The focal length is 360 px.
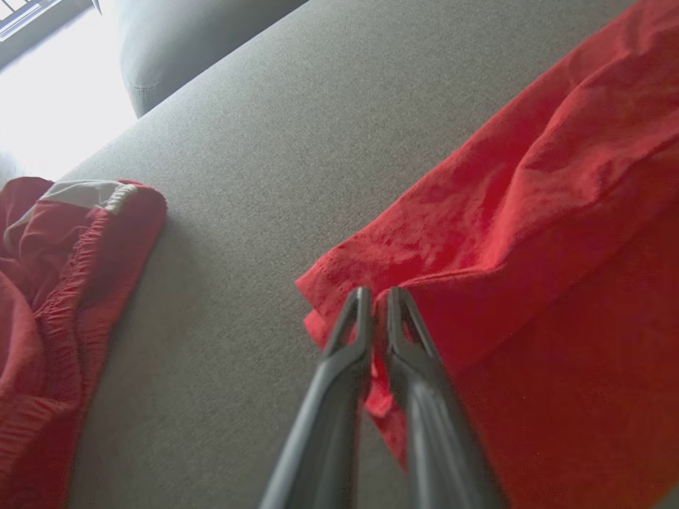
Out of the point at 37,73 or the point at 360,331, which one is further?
the point at 37,73

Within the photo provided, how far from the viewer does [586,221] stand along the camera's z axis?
0.12 meters

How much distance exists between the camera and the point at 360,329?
0.09 meters

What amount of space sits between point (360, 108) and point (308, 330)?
0.14 m

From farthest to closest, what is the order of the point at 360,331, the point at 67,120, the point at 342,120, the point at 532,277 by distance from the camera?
the point at 67,120 → the point at 342,120 → the point at 532,277 → the point at 360,331

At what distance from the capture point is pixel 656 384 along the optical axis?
11.1cm

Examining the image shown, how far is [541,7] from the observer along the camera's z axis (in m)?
0.20

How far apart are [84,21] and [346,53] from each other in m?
2.99

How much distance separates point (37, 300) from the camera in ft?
0.69

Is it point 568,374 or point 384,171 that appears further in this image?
point 384,171

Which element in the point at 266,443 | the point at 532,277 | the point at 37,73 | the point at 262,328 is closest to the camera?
the point at 532,277

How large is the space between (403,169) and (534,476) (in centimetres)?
13.8

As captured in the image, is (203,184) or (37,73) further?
(37,73)

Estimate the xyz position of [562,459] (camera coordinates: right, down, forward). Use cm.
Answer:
(7.2, 6.7, 11.2)

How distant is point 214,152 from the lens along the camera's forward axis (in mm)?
252

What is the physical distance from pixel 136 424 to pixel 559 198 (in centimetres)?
20.2

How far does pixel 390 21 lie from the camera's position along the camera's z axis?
25.3 cm

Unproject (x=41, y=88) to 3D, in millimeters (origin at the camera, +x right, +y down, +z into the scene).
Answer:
(-1553, -866, 1931)

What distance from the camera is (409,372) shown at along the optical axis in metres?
0.07

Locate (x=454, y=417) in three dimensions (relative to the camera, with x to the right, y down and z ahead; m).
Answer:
(0.020, 0.028, 0.062)

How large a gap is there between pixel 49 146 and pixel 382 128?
5.747ft

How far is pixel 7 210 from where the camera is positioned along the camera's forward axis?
26.9 cm

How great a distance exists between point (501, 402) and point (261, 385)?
9.6 centimetres
